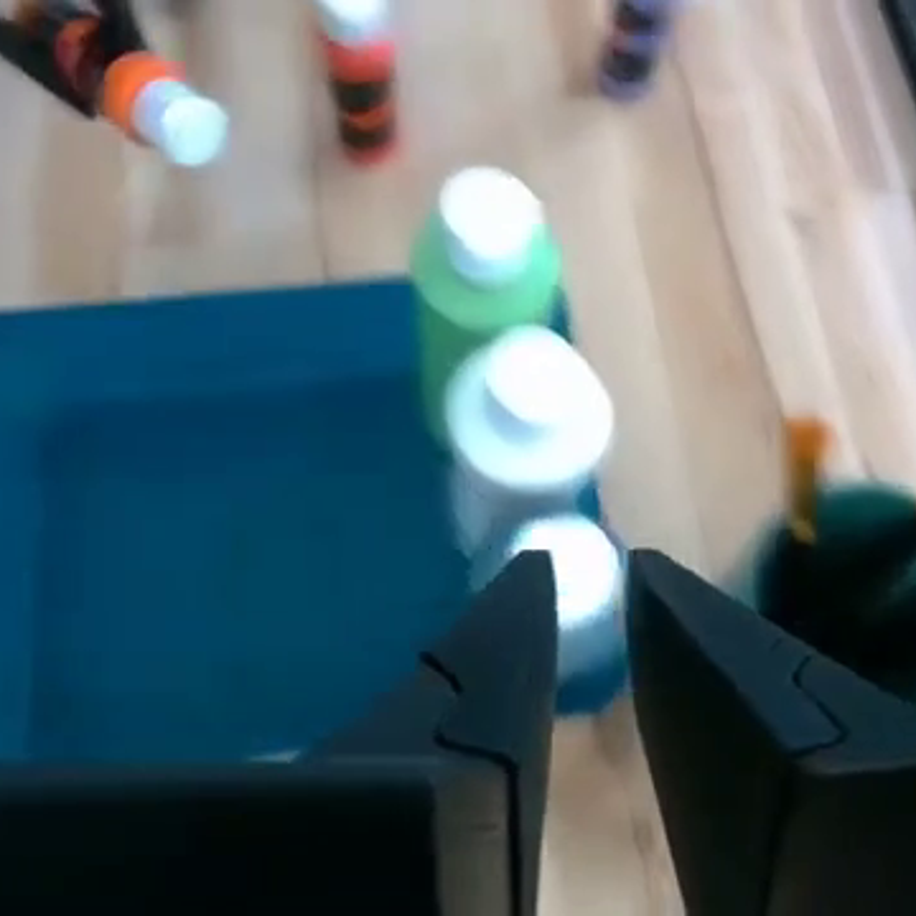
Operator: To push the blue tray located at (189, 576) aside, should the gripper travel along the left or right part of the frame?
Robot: left
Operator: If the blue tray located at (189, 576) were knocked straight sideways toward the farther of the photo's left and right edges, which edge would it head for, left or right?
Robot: right
